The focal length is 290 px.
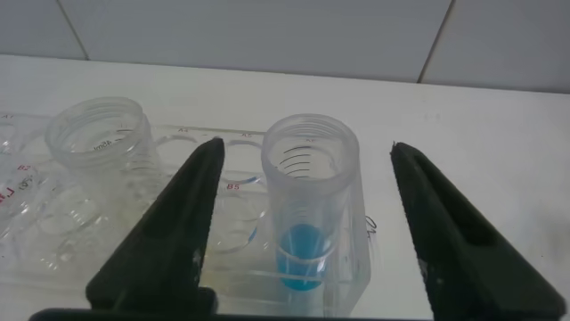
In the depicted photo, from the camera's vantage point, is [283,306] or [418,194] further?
[283,306]

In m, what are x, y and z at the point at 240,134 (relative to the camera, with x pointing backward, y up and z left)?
(-0.270, 0.027, 0.040)

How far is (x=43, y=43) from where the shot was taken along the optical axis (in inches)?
13.25

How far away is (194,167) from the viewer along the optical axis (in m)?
0.10

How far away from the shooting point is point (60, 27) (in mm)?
320

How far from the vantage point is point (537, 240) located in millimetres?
203

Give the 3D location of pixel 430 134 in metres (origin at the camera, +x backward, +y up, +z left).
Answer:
(-0.275, 0.028, -0.141)

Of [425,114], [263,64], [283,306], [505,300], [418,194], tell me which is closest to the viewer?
[505,300]

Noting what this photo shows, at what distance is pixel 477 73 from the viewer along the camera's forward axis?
1.041ft

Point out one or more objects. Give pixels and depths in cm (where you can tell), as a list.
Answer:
- blue tube [310, 201]
- rack [53, 214]: 19.1 cm

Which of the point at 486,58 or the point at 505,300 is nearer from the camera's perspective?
the point at 505,300

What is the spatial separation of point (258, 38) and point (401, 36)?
14.9cm

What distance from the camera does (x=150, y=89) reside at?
12.33 inches

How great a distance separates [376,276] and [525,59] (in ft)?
0.95

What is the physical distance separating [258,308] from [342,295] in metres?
0.05

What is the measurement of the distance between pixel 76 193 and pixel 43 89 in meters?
0.19

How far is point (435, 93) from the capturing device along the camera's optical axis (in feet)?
1.05

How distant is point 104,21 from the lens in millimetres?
312
